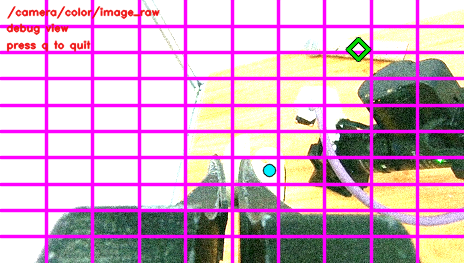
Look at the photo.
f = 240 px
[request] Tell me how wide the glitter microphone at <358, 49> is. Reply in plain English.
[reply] The breadth of the glitter microphone at <358, 49> is about 1.6in.
